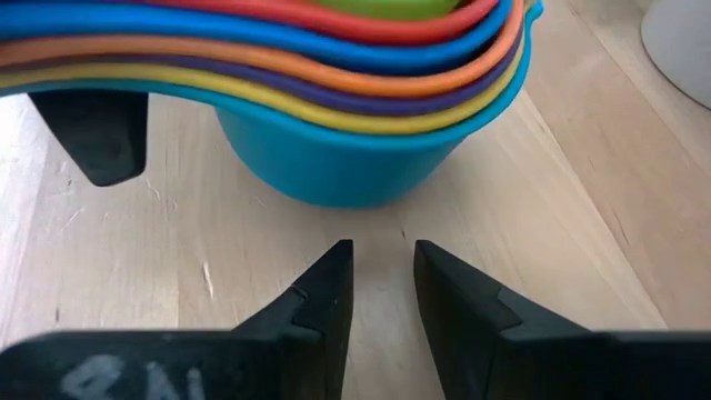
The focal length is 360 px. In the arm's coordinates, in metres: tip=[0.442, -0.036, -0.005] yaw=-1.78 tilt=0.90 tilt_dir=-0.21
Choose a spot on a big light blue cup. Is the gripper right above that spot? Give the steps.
Big light blue cup: pixel (332, 156)
Where the gripper would land: (387, 267)
Error right in the image ≈ -0.015 m
Error up in the image ≈ 0.009 m
Image right, in the arm's axes = (cos(yaw), sin(yaw)) = (cos(-1.78), sin(-1.78)) = (-0.208, -0.978)
Image up, in the arm's axes = (-sin(yaw), cos(yaw)) = (0.978, -0.208)
Move = error right * image right + error up * image up = -0.015 * (-0.208, -0.978) + 0.009 * (0.978, -0.208) = (0.012, 0.013) m
New position = tip + move = (0.442, -0.036) + (0.012, 0.013) = (0.454, -0.023) m
Length of the move = sqrt(0.012^2 + 0.013^2) = 0.018 m
Lined up (within 0.02 m)? 0.018 < 0.02, so yes
